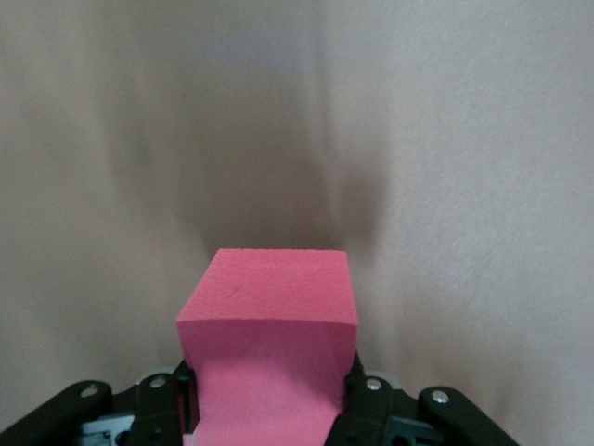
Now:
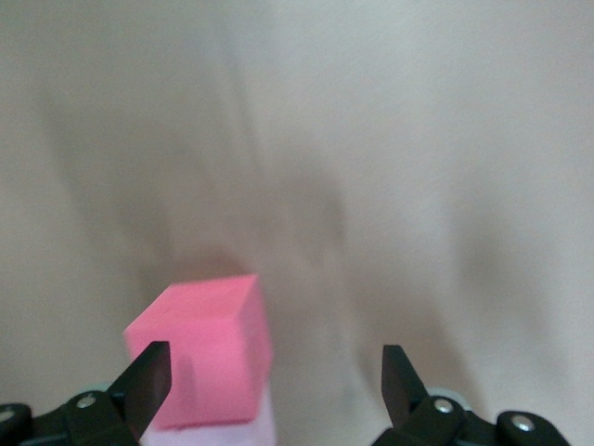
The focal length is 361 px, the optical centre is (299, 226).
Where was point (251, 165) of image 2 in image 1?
[331, 154]
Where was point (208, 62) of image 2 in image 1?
[300, 15]
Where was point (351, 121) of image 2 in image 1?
[471, 116]
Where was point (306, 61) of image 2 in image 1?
[429, 29]
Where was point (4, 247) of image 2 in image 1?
[43, 202]
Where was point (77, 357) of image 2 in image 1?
[107, 330]
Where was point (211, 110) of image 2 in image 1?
[293, 77]
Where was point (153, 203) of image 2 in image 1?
[208, 181]
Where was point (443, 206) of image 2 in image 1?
[567, 243]
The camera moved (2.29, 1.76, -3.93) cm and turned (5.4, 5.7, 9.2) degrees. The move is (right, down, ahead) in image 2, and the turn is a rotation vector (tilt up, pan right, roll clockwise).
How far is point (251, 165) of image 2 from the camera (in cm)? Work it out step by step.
In image 1: (331, 154)
Lens distortion: small
With the camera's turn undone = (331, 154) rotated by (-5.4, -5.7, -9.2) degrees = (286, 188)
Shift in x = 286 - 251 = 35 px
Pixels from centre = 286 - 299 = -13 px
Depth = (focal length · move right - pixels from centre · move ahead) / shift = (361 · 2.29 - (-13) · (-3.93)) / 35 = (826.69 - 51.09) / 35 = 775.6 / 35 = 22.2 cm
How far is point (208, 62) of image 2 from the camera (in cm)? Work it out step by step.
In image 1: (300, 15)
Lens distortion: small
With the camera's turn undone = (300, 15) rotated by (-5.4, -5.7, -9.2) degrees = (235, 62)
Shift in x = 235 - 208 = 27 px
Pixels from centre = 235 - 299 = -64 px
Depth = (focal length · move right - pixels from centre · move ahead) / shift = (361 · 2.29 - (-64) · (-3.93)) / 27 = (826.69 - 251.52) / 27 = 575.17 / 27 = 21.3 cm
